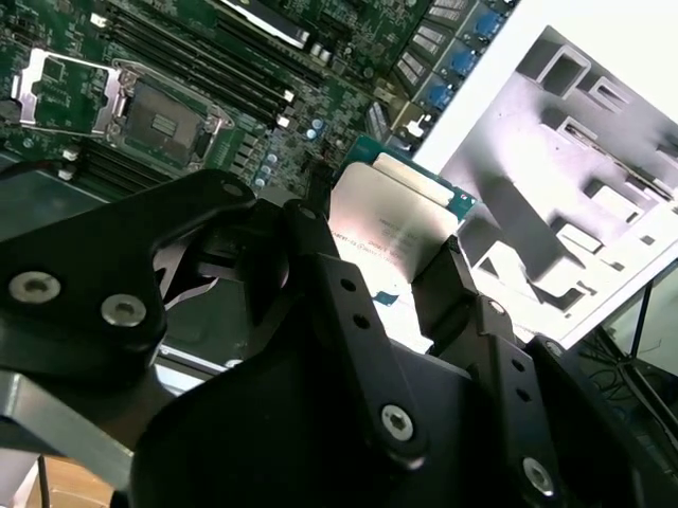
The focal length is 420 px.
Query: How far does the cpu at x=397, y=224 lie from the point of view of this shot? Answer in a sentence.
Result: Along the camera's viewing axis, the cpu at x=397, y=224 is 0.152 meters out.
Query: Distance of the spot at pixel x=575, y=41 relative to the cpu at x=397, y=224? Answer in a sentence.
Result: The segment joining the cpu at x=397, y=224 and the spot at pixel x=575, y=41 has a length of 0.276 meters.
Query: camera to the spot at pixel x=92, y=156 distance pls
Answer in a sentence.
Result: Measured from the camera, the spot at pixel x=92, y=156 is 0.362 meters away.
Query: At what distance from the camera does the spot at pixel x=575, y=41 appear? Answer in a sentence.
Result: The spot at pixel x=575, y=41 appears at a camera distance of 0.318 meters.
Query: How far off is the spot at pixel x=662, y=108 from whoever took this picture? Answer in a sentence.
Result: Measured from the camera, the spot at pixel x=662, y=108 is 0.360 meters away.
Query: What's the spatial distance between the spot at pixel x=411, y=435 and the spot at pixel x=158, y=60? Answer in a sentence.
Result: distance from the spot at pixel x=411, y=435 to the spot at pixel x=158, y=60 is roughly 0.343 meters
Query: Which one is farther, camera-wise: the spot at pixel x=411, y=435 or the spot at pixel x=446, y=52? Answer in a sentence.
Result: Of the spot at pixel x=411, y=435 and the spot at pixel x=446, y=52, the more distant from the viewpoint is the spot at pixel x=446, y=52.
